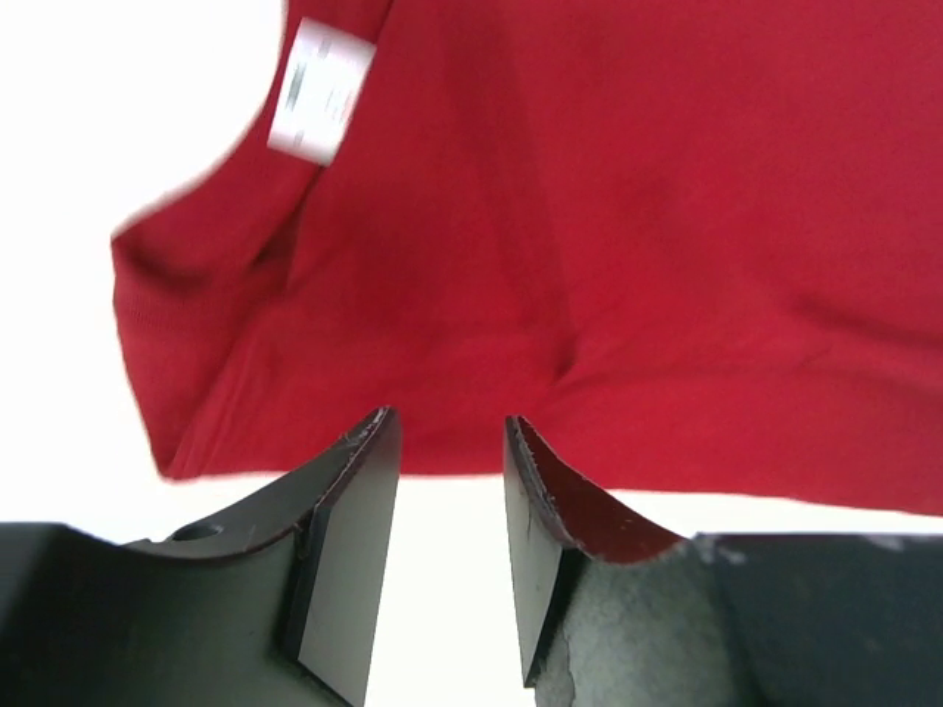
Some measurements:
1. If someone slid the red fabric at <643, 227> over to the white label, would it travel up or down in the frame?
Up.
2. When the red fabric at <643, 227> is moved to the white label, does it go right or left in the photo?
Left.
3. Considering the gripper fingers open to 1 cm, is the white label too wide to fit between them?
Yes.
